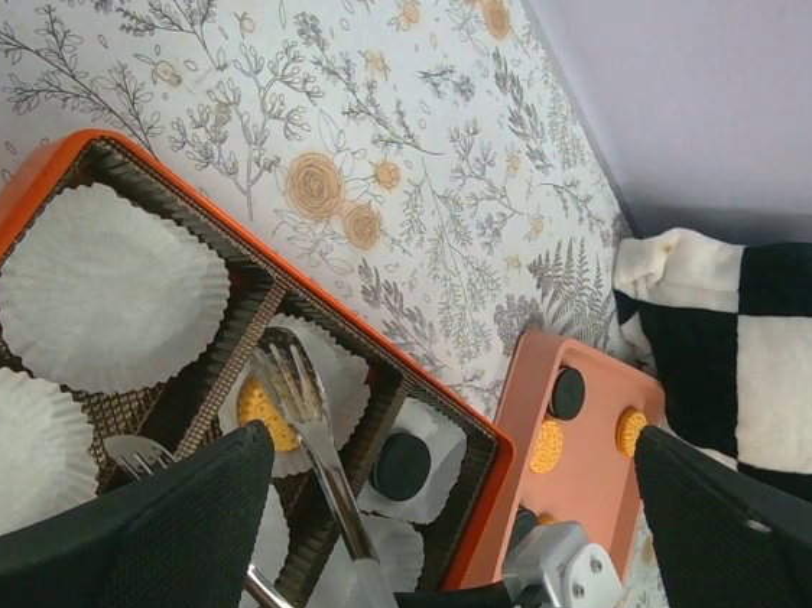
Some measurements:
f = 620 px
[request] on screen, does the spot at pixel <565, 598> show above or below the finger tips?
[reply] below
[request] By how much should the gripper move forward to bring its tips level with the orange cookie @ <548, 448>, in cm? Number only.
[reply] 19.1
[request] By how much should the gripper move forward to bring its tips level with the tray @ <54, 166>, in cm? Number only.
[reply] 11.4
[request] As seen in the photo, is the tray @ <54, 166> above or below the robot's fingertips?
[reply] above
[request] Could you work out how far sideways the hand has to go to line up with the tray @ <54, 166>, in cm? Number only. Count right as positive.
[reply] -14.7
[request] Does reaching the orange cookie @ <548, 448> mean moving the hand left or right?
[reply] right
